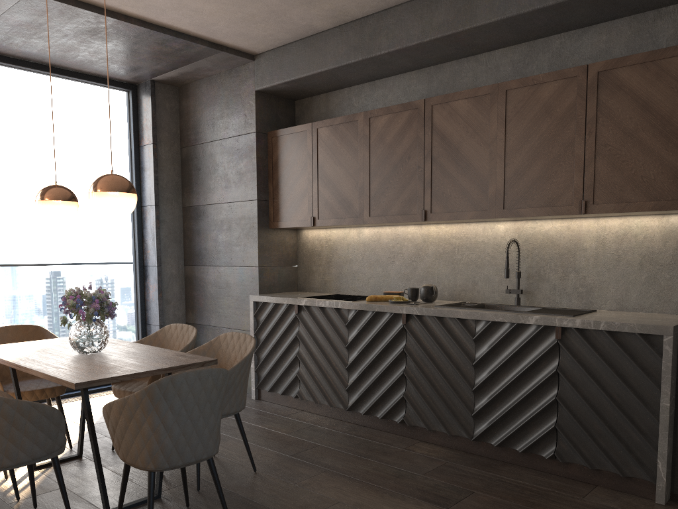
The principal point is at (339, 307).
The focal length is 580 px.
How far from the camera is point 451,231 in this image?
4.49m

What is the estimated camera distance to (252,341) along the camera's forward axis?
11.7ft

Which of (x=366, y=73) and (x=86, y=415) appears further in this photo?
(x=366, y=73)

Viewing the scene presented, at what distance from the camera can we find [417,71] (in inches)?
181

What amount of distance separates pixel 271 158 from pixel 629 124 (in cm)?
303

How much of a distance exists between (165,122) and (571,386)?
457 centimetres

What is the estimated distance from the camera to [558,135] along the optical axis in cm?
355

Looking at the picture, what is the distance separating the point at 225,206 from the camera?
557 centimetres

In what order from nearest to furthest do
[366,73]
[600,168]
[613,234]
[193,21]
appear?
[600,168]
[613,234]
[193,21]
[366,73]

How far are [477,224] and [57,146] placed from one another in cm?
384

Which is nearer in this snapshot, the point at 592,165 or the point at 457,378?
the point at 592,165

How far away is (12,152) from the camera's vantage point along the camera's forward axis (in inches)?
200

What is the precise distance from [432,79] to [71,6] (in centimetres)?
261

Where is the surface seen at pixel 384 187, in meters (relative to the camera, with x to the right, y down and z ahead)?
(0.35, -0.92, 4.47)

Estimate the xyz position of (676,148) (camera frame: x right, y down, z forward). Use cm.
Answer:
(181, -86, 314)

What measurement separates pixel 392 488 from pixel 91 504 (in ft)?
5.39

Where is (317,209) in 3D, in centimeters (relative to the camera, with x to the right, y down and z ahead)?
(-18, -84, 495)

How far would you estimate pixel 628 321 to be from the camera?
10.4ft

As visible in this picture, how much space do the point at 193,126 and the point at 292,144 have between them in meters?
1.32

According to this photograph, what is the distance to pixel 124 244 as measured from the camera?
5888 mm

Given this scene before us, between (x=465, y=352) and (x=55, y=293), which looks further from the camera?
(x=55, y=293)

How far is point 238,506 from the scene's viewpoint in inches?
122

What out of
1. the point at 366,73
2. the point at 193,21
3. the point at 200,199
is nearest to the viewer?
the point at 193,21
